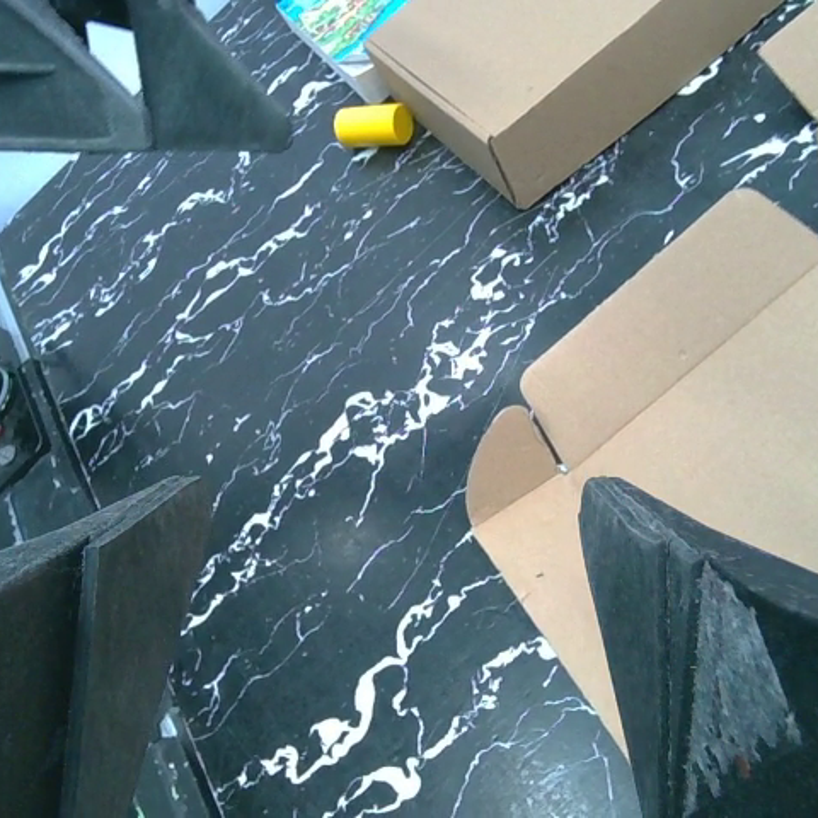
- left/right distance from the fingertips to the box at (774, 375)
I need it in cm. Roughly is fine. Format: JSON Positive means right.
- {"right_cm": 18}
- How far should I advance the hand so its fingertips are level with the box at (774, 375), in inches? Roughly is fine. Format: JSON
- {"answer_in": 6}
